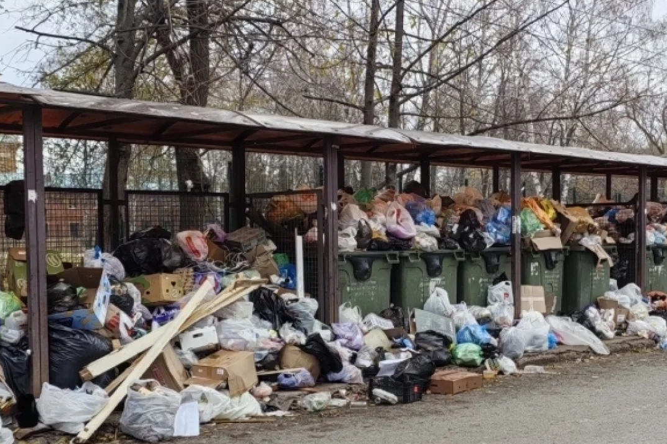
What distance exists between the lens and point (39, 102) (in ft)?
18.5

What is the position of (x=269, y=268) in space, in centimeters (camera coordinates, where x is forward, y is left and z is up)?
(810, 69, -50)

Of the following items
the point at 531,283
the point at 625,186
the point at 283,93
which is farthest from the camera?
the point at 625,186

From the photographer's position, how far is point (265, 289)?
756 centimetres

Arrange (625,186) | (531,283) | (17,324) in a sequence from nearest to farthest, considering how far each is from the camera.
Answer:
(17,324) → (531,283) → (625,186)

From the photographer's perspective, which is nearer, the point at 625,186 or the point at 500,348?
the point at 500,348

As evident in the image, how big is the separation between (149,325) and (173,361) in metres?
0.62

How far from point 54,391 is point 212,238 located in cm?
307

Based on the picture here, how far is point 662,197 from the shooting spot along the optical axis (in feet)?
73.6

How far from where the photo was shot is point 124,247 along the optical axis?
741 centimetres

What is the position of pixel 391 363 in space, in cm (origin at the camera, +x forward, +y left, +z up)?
(731, -57, -139)

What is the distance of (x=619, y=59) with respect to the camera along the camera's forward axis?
20.1 meters

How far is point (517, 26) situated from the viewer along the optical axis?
45.9 feet

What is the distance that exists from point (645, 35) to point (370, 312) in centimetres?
1628

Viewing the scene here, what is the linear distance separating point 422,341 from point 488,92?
10889mm

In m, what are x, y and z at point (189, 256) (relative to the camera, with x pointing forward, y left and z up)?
(7.73, 1.48, -0.35)

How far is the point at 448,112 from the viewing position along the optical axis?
1771 cm

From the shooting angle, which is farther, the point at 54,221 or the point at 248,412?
the point at 54,221

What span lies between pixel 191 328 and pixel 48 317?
1234mm

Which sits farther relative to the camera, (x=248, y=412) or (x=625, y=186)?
(x=625, y=186)

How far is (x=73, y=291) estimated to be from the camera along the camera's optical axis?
630cm

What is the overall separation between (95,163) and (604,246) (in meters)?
7.76

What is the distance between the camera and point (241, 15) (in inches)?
444
